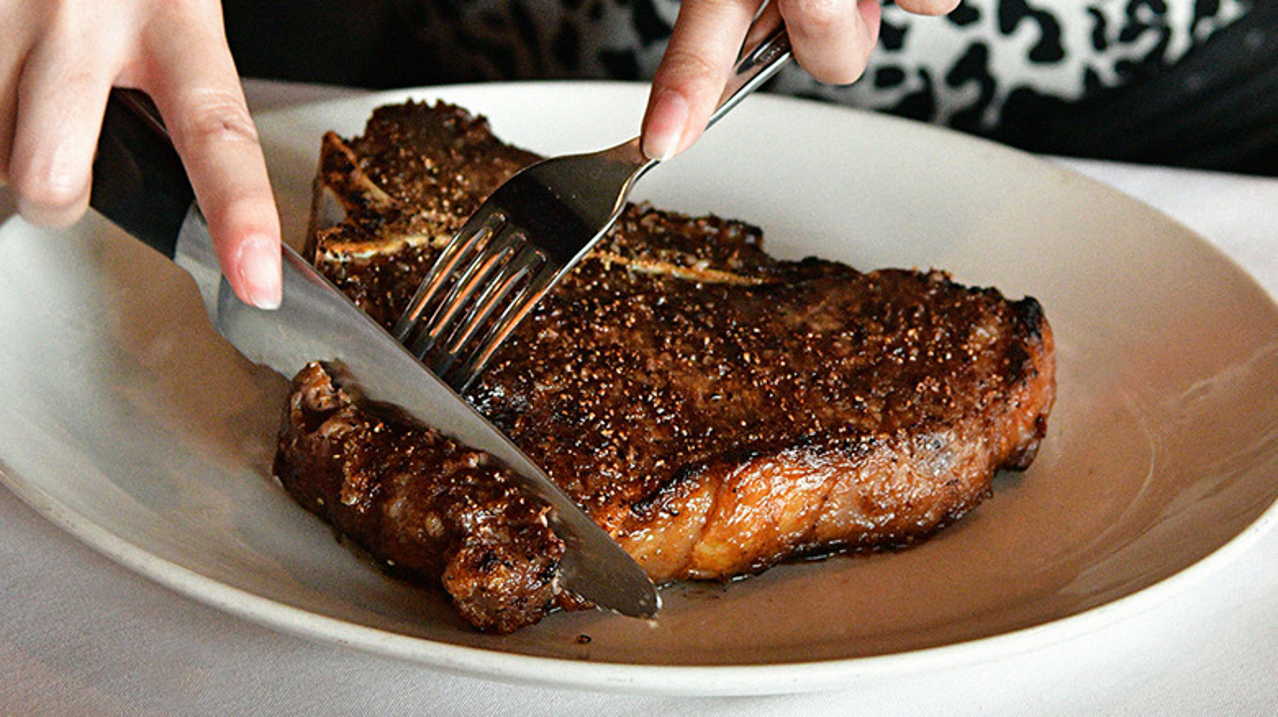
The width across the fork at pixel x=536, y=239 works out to 2.5 centimeters.
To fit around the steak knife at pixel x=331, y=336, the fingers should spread 2.0 centimeters.
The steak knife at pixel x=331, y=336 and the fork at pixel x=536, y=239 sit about 5.3 centimeters from each other.
